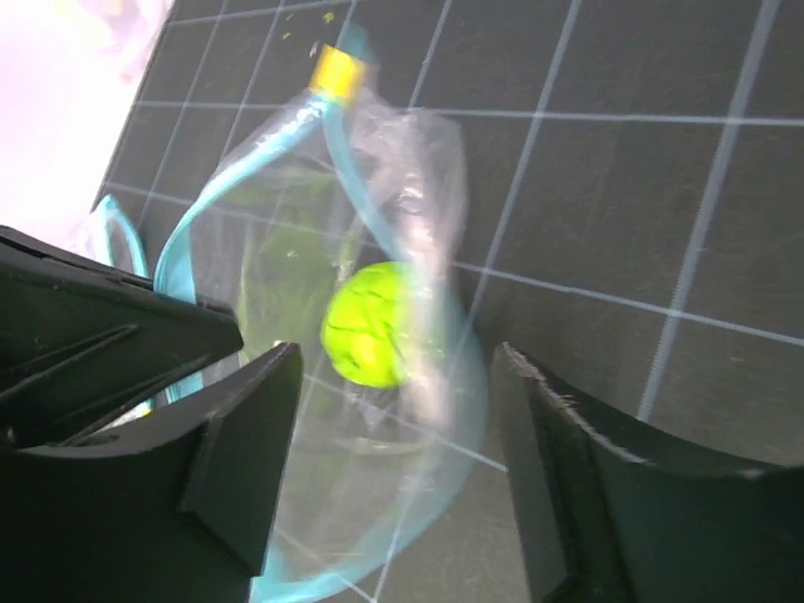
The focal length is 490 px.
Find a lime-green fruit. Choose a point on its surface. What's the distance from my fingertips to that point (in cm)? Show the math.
Where the fingertips would meet: at (394, 360), depth ≈ 14.9 cm
Lime-green fruit: at (361, 320), depth ≈ 26.4 cm
Forward = object depth - fingertip depth = 26.4 - 14.9 = 11.5 cm
Right of the fingertips ≈ -2.0 cm
Down from the fingertips ≈ -0.7 cm
Straight-line distance = √(forward² + right² + down²) = √(11.5² + (-2.0)² + (-0.7)²) = 11.7 cm
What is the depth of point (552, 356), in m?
0.278
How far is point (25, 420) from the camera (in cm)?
14.4
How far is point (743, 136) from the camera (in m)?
0.253
